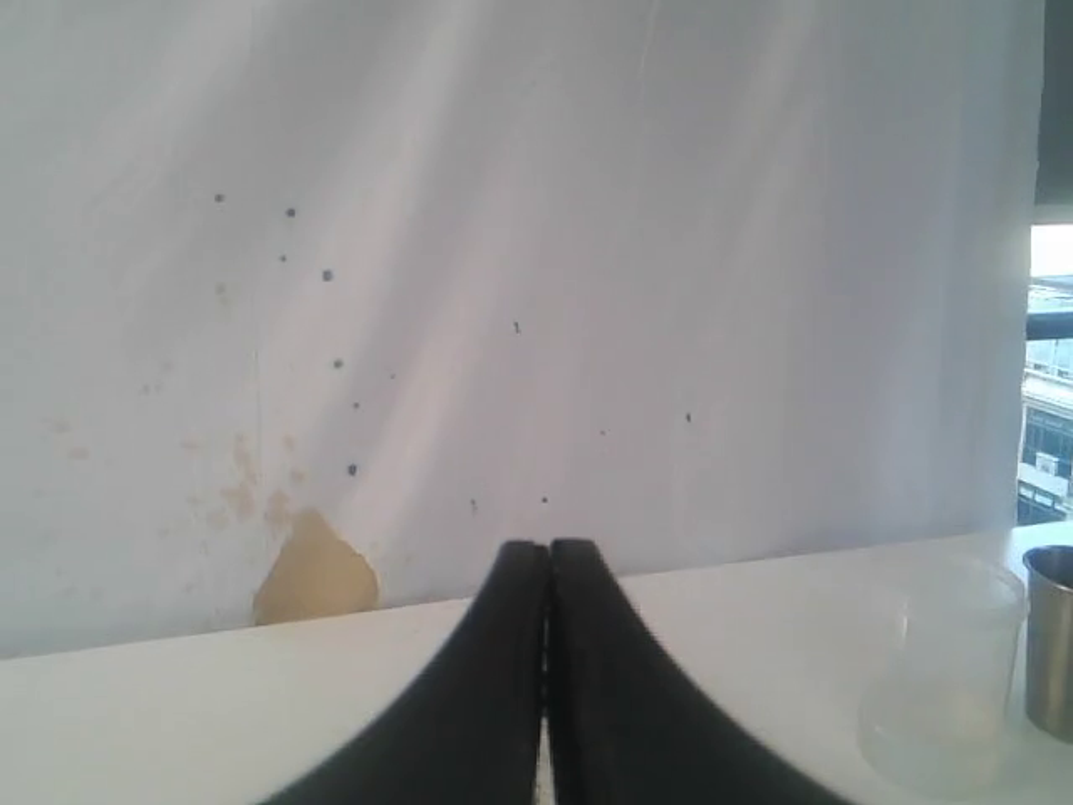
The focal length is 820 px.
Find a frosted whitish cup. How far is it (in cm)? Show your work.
Position in the image: (944, 676)
Edges: (890, 665), (1010, 689)
Size in the image = √((1010 − 890)² + (689 − 665)²) = 122 px
True size ≈ 7.7 cm
Distance from the camera = focal length × true size ÷ size in the image = 820 × 7.7 ÷ 122 = 51.8 cm
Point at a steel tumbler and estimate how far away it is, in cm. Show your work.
Position in the image: (1053, 641)
Edges: (1047, 545), (1047, 732)
Size in the image = 732 − 545 = 187 px
True size ≈ 13.3 cm
Distance from the camera = focal length × true size ÷ size in the image = 820 × 13.3 ÷ 187 = 58.3 cm
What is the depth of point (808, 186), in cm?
85.8
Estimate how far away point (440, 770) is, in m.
0.064
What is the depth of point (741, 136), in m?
0.830
